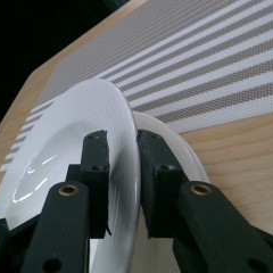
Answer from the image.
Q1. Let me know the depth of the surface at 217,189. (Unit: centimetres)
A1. 7.4

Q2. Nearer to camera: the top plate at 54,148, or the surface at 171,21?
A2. top plate at 54,148

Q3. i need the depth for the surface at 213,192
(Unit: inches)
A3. 2.8

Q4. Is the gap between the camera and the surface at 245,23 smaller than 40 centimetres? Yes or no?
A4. Yes.

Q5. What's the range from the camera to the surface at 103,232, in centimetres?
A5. 7.8

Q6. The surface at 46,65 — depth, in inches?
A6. 25.4

